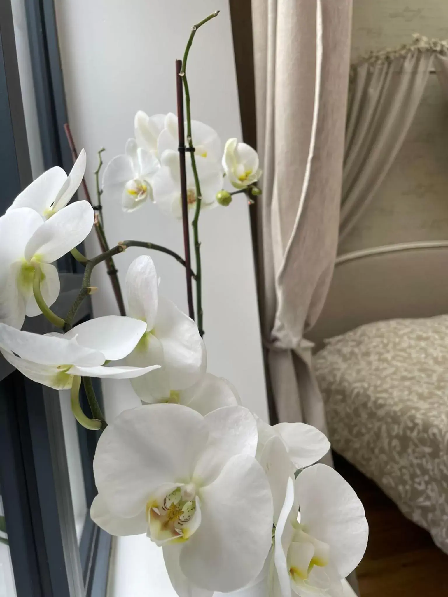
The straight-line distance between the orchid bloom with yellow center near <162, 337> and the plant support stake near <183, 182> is 25.3cm.
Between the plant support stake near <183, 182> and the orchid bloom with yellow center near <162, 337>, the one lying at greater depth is the plant support stake.
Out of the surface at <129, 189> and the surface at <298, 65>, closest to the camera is the surface at <129, 189>.
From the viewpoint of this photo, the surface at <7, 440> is 58.4cm away.
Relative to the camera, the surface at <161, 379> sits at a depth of 32.9cm.
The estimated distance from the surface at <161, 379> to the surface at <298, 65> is 60.2cm.
